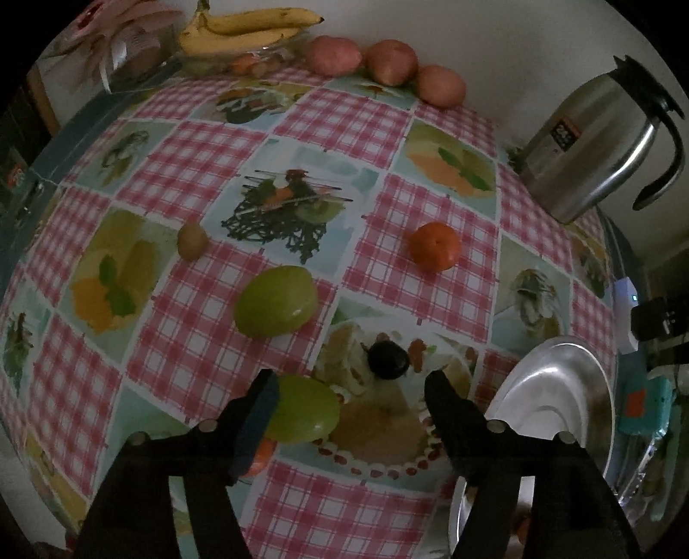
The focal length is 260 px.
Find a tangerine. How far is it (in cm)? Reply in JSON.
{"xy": [434, 246], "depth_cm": 17.3}
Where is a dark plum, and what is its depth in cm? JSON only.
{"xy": [388, 360], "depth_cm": 15.3}
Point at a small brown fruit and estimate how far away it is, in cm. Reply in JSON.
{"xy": [193, 240], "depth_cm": 15.6}
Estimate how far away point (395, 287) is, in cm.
18.8
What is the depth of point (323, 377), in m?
0.163
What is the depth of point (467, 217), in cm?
22.2
